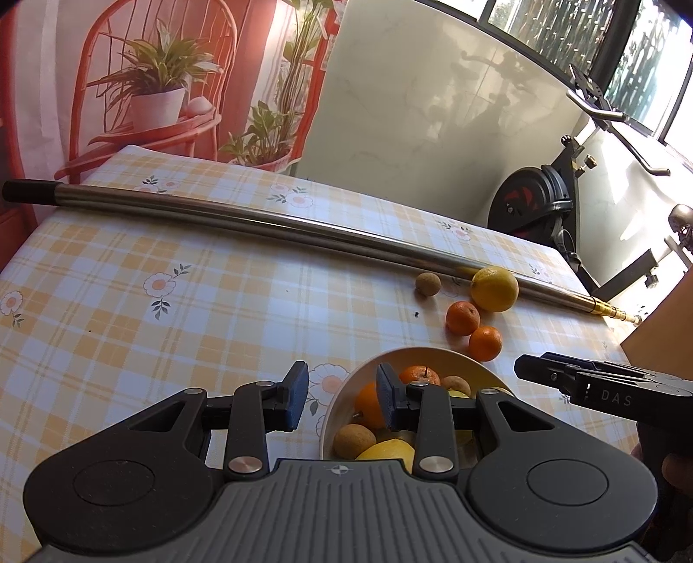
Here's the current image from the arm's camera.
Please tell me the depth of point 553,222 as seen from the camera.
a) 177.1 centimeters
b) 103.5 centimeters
b) 103.5 centimeters
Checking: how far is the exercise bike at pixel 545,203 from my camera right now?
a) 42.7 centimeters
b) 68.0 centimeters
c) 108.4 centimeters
c) 108.4 centimeters
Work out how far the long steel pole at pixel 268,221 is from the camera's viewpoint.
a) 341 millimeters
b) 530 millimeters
a) 341 millimeters
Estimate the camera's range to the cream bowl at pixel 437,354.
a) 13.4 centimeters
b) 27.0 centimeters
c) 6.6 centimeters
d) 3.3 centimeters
b) 27.0 centimeters
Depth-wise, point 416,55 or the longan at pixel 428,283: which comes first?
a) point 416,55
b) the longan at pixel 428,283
b) the longan at pixel 428,283
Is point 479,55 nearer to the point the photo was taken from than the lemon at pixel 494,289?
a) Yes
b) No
b) No
